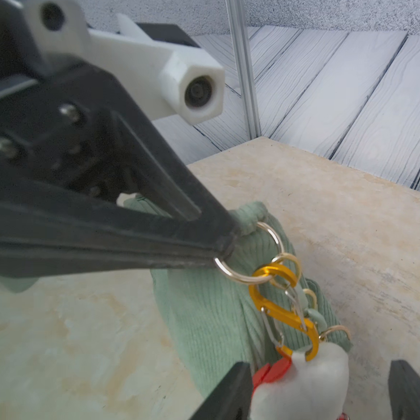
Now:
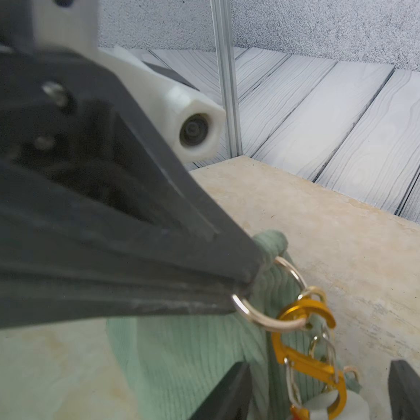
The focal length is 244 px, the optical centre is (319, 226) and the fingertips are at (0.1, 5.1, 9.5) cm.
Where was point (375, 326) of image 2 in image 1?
[383, 293]
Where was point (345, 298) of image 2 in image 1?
[356, 268]
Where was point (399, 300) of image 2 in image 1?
[408, 269]
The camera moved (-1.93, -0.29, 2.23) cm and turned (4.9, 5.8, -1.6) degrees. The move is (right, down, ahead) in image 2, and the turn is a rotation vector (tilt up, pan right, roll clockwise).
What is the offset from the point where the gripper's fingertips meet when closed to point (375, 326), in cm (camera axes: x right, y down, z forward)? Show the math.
In image 1: (383, 293)
Lens distortion: small
Without the rotation = (383, 293) rotated by (-4.9, -5.8, 1.6) degrees = (356, 316)
Shift in x = 356 - 375 = -19 px
Pixels from centre = 356 - 319 = 37 px
Depth = (focal length * move right - pixels from centre * move ahead) / shift = (244 * (-1.93) - 37 * 2.23) / (-19) = (-470.92 - 82.51) / (-19) = -553.43 / (-19) = 29.1 cm
Right of the camera: about 6.7 cm
Down from the camera: about 11.2 cm
Offset = (right, down, depth) - fingertips = (6.7, 11.2, 29.1) - (0.1, 5.1, 9.5) = (6.6, 6.1, 19.6) cm
If I closed now, would that point be between the fingertips? no
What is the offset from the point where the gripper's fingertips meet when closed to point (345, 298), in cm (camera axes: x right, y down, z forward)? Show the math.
In image 1: (356, 268)
Lens distortion: small
Without the rotation = (356, 268) rotated by (-4.9, -5.8, 1.6) degrees = (330, 290)
Shift in x = 330 - 345 = -15 px
Pixels from centre = 330 - 319 = 11 px
Depth = (focal length * move right - pixels from centre * move ahead) / shift = (244 * (-1.93) - 11 * 2.23) / (-15) = (-470.92 - 24.53) / (-15) = -495.45 / (-15) = 33.0 cm
Right of the camera: about 3.6 cm
Down from the camera: about 9.1 cm
Offset = (right, down, depth) - fingertips = (3.6, 9.1, 33.0) - (0.1, 5.1, 9.5) = (3.5, 4.0, 23.5) cm
If I closed now, would that point be between the fingertips? no
